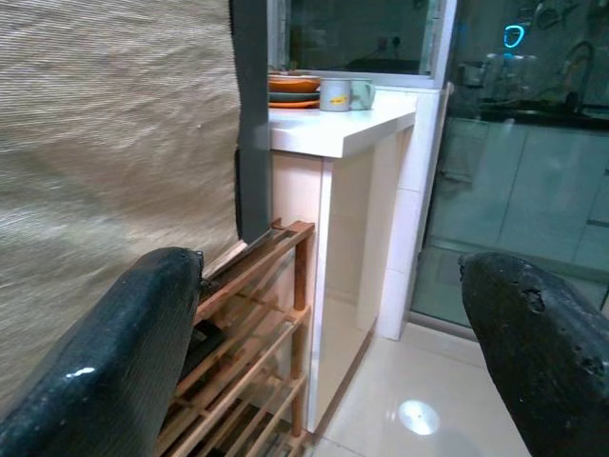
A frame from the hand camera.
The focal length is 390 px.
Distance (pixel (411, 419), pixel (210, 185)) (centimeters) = 91
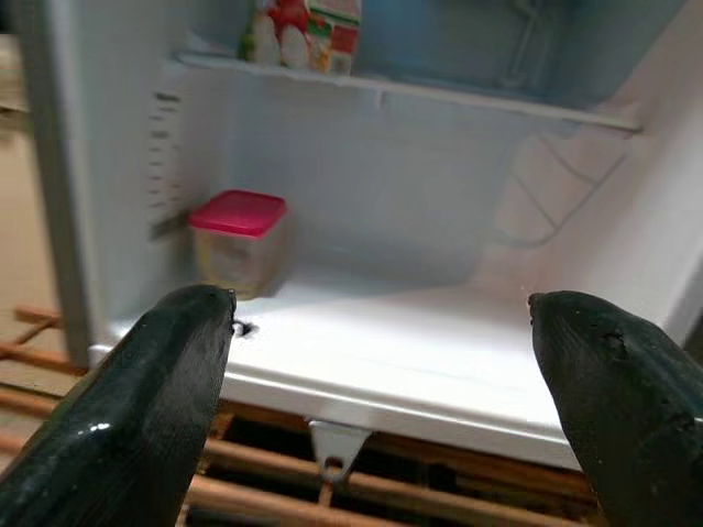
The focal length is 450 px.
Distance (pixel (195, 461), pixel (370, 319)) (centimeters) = 31
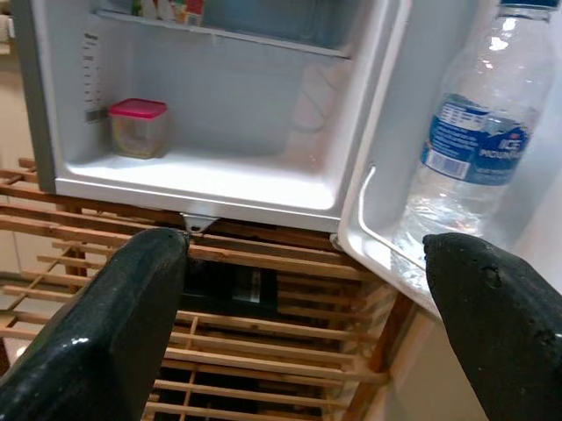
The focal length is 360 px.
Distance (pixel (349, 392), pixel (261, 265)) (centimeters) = 39
